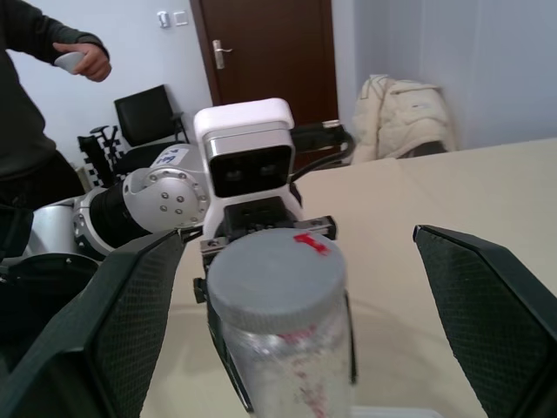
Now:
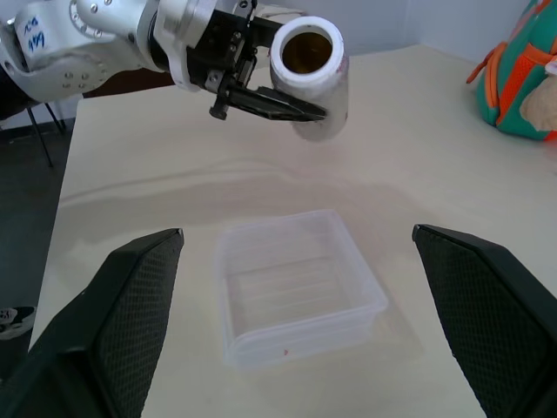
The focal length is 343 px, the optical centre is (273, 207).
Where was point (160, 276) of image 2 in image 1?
on the gripper
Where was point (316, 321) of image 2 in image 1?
out of view
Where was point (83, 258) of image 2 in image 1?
[173, 373]
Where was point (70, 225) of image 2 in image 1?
[171, 329]
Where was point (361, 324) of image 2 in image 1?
out of view
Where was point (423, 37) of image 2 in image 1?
out of view
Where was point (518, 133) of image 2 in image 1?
out of view
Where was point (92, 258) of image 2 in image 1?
[181, 376]
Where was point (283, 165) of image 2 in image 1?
[394, 296]
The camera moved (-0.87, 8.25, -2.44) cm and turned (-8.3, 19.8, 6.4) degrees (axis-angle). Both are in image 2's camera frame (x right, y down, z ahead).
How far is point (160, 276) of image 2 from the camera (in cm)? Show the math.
Same point in image 1: it moves with the camera, so can't triangulate
Estimated depth ≈ 8.3 cm
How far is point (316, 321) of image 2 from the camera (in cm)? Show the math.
Same point in image 1: out of view, so can't triangulate
Estimated depth ≈ 20.4 cm
